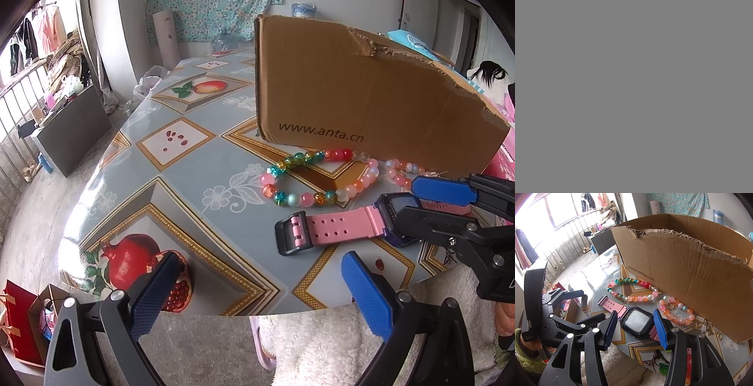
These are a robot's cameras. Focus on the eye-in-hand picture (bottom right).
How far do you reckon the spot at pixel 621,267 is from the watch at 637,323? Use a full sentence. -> The vector from the spot at pixel 621,267 to the watch at 637,323 has a length of 16.0 centimeters.
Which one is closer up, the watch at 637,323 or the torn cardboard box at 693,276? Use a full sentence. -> Between the torn cardboard box at 693,276 and the watch at 637,323, the nearer to the camera turns out to be the torn cardboard box.
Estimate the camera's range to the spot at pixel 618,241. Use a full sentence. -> The spot at pixel 618,241 has a depth from the camera of 14.7 centimeters.
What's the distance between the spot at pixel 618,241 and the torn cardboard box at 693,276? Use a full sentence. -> The torn cardboard box at 693,276 lies at a distance from the spot at pixel 618,241 of about 13.5 centimeters.
